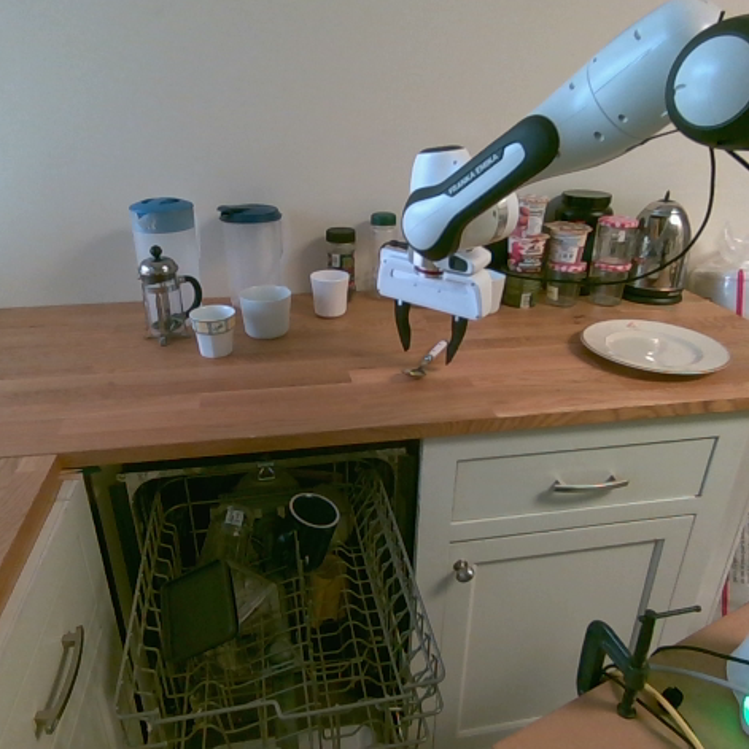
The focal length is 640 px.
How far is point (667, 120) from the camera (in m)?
0.656
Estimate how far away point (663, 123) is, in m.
0.661
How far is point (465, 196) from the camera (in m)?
0.785
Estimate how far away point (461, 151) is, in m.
0.914
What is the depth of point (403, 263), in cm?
104.1
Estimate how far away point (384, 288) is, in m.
1.087
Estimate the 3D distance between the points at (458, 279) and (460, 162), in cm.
17.2
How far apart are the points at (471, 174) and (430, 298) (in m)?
0.294
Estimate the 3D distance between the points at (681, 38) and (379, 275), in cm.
57.2
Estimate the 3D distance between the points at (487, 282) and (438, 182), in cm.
17.3
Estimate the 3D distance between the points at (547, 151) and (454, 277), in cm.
30.2
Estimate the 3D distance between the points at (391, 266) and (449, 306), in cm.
11.9
